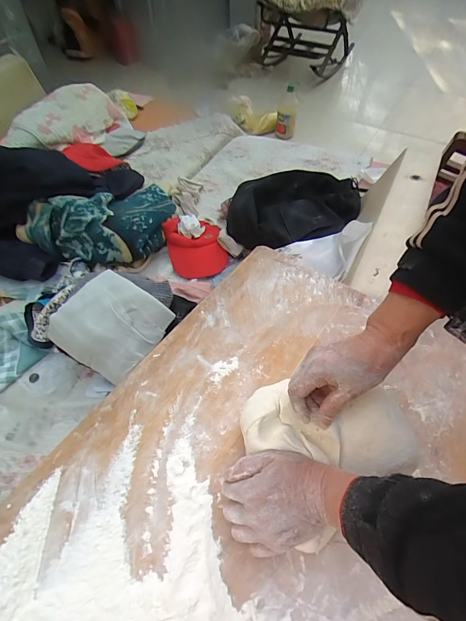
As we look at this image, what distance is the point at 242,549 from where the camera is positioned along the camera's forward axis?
342 mm

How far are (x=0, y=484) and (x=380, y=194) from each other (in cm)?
105.2

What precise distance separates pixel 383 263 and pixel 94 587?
615 mm

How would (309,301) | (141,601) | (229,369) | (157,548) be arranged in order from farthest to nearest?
(309,301), (229,369), (157,548), (141,601)

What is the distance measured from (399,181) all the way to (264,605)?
2.595 ft

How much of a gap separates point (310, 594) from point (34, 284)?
883 millimetres

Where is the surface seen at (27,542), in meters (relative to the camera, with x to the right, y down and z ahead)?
(-0.215, 0.243, 0.335)

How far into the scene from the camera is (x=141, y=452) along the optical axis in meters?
0.397

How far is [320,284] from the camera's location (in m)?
0.555

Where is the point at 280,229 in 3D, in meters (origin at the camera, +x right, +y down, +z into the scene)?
(0.127, -0.215, 0.848)

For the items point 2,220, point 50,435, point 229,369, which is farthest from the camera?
point 2,220

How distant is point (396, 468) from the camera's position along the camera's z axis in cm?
33.4

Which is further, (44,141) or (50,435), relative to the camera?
(44,141)

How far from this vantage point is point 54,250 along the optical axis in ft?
2.833

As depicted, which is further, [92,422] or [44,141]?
[44,141]

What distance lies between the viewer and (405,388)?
0.441 meters

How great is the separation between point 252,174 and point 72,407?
0.998 m

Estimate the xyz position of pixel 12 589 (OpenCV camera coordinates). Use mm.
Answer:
(-214, 271, 312)

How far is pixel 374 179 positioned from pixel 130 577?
124.3 centimetres

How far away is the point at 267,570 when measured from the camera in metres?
0.331

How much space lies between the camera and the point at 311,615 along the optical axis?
0.311 metres

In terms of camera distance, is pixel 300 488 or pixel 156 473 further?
pixel 156 473

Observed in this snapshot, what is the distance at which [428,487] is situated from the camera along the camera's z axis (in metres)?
0.235
